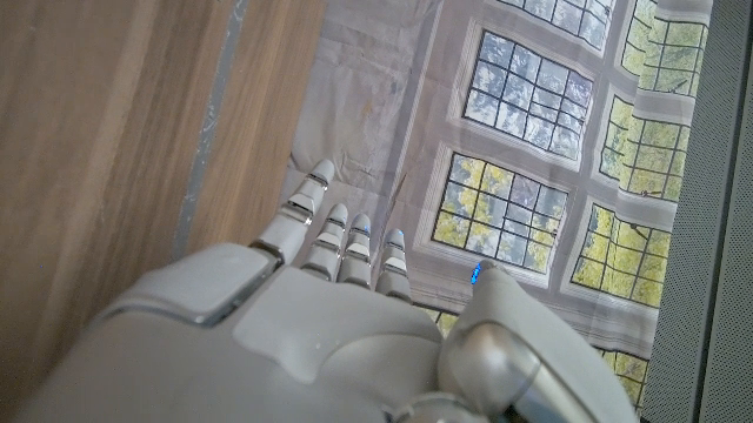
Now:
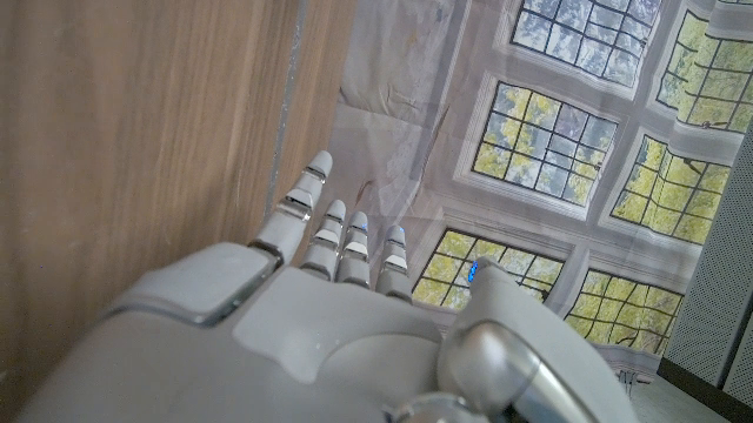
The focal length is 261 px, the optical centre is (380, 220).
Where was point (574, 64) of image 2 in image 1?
[522, 138]
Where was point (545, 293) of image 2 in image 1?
hidden
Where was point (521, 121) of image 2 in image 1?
[478, 190]
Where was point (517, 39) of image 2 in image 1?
[468, 114]
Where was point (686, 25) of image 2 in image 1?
[615, 107]
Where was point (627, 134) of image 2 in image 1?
[577, 203]
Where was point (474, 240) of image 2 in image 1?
[438, 314]
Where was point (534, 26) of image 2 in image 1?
[483, 103]
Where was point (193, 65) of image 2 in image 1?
out of view
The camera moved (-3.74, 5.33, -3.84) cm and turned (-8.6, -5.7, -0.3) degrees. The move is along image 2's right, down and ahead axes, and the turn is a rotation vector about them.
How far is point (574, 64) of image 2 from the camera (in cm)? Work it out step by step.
In image 1: (522, 138)
Lens distortion: small, but non-square pixels can throw off triangulation
Depth by eye ≈ 50.8 cm
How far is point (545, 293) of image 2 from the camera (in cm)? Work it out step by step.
In image 1: hidden, so can't triangulate
Depth by eye ≈ 58.3 cm
